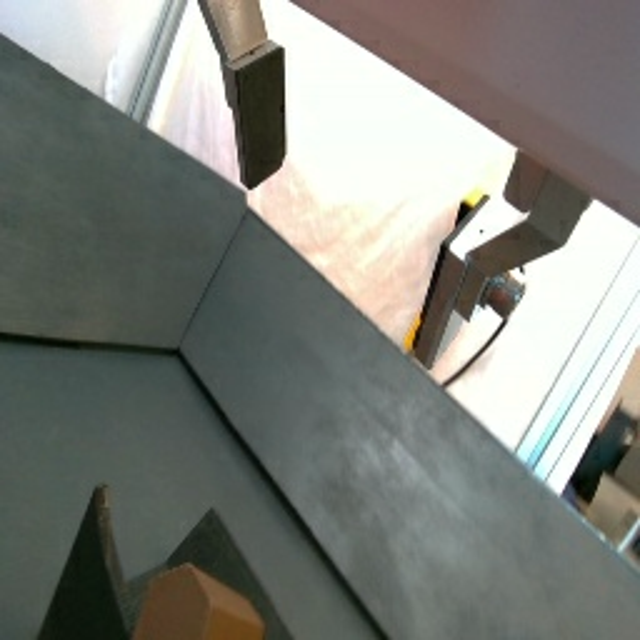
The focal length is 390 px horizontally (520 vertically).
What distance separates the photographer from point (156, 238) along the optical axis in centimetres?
46.7

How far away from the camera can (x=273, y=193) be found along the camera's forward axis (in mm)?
731

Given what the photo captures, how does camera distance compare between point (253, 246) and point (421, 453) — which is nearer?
point (421, 453)

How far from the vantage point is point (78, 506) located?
0.26m

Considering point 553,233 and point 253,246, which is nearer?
point 553,233

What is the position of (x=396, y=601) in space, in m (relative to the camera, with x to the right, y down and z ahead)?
(0.074, 0.186, 0.345)

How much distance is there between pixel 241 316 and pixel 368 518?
0.806 feet

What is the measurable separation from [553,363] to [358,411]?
0.26 metres

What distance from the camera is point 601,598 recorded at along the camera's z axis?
1.145 feet

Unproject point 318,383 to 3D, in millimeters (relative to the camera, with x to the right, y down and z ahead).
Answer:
(7, 53, 458)

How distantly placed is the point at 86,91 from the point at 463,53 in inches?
18.02

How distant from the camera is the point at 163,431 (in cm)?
37.2

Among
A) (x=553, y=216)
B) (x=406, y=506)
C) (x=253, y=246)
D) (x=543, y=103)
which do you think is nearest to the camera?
(x=543, y=103)

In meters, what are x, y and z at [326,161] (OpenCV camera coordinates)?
(0.024, -0.212, 0.686)

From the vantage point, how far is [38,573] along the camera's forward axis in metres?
0.22

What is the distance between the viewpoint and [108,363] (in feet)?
1.29

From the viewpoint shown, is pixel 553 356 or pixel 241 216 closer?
pixel 553 356

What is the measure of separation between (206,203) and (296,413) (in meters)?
0.26

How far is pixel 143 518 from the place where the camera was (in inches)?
11.29

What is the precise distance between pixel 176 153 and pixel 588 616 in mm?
579

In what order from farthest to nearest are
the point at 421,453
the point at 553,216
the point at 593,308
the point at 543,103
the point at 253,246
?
the point at 253,246 → the point at 593,308 → the point at 421,453 → the point at 553,216 → the point at 543,103

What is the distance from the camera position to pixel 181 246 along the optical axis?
1.640 feet

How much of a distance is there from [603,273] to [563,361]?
0.300ft
